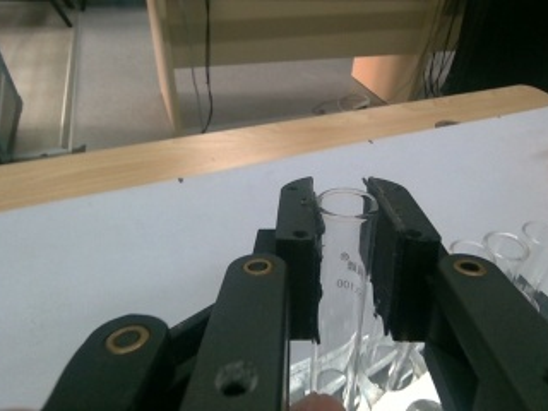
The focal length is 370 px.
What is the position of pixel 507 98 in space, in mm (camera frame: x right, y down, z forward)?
(360, -165, 543)

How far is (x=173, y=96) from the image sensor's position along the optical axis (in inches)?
60.46

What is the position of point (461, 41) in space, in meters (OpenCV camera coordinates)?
(0.685, -0.598, 1.301)

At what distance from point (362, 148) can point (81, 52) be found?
2620 mm

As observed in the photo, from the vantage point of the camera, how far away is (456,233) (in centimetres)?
28.9

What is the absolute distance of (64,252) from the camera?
0.26 m

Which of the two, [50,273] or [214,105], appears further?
[214,105]

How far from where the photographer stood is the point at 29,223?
0.28 meters

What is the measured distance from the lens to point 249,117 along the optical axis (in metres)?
1.80

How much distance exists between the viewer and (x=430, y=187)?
13.16 inches

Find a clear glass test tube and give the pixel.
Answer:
(343,249)

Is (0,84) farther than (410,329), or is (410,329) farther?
(0,84)

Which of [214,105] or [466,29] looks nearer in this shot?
[466,29]

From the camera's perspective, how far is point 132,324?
0.211 feet

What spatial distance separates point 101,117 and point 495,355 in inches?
78.78

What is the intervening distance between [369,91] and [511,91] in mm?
1599

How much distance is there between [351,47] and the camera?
159.8 cm

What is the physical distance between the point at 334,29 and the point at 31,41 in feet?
7.00
